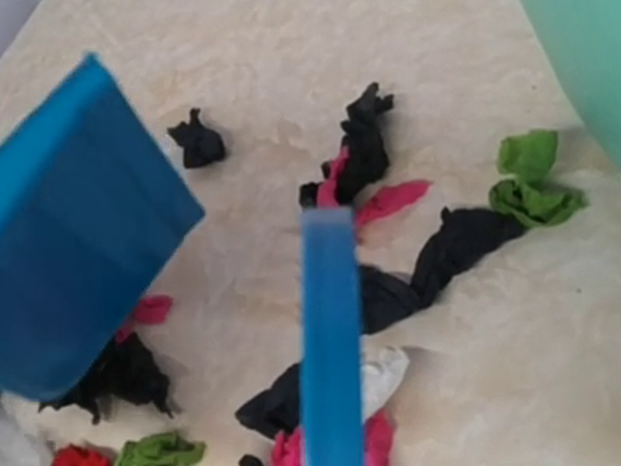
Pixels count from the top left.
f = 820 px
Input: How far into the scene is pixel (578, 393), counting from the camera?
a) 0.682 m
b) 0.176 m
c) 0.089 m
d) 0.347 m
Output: d)
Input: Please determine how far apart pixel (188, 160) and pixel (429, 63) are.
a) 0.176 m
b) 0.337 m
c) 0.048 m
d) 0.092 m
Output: a)
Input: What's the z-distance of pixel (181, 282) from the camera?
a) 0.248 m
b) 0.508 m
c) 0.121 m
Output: b)
